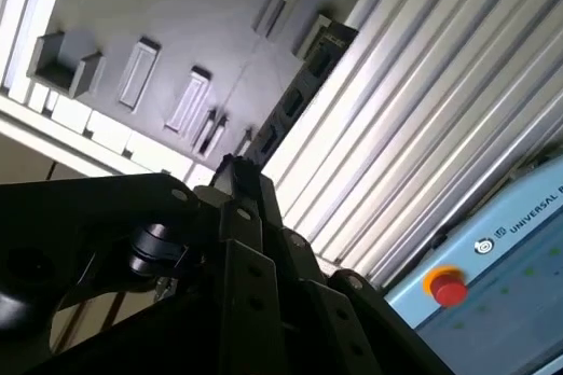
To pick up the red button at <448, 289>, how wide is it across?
The breadth of the red button at <448, 289> is about 2.9 cm.
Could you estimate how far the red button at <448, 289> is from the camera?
The red button at <448, 289> is at a depth of 38.0 cm.
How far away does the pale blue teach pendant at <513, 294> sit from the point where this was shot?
From the look of it, the pale blue teach pendant at <513, 294> is 41.2 cm from the camera.
